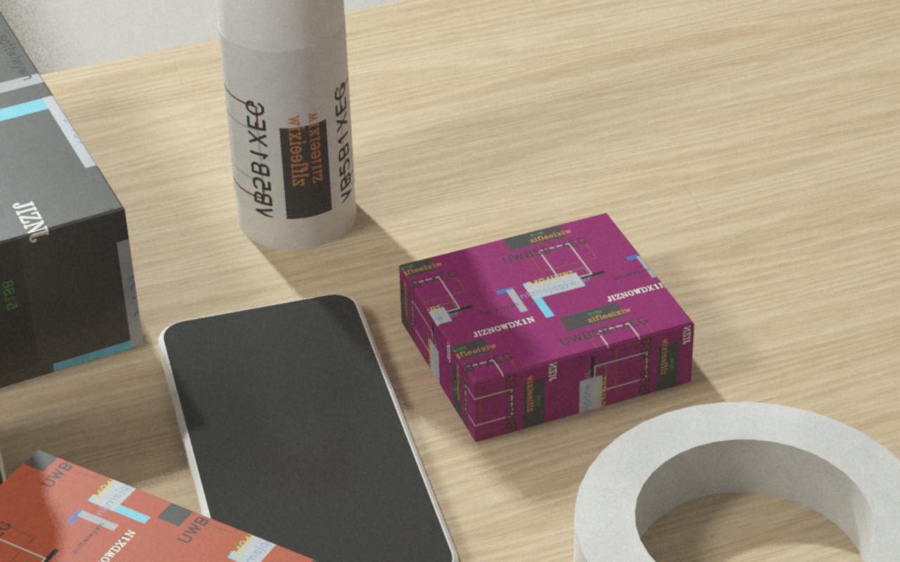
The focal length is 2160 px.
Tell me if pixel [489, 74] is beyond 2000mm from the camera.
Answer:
no
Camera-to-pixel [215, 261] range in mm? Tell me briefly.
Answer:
845mm from the camera.
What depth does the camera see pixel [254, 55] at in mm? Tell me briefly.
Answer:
It's 798mm away.
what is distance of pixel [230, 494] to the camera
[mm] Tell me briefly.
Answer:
Depth: 727mm.
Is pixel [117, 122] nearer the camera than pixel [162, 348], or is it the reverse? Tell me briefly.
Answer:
Looks like pixel [162, 348].
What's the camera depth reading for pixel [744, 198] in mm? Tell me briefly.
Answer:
It's roughly 872mm from the lens.
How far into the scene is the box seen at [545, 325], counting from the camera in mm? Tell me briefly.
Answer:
The depth is 764mm.
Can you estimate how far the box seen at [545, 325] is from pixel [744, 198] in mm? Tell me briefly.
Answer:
Somewhere around 146mm.
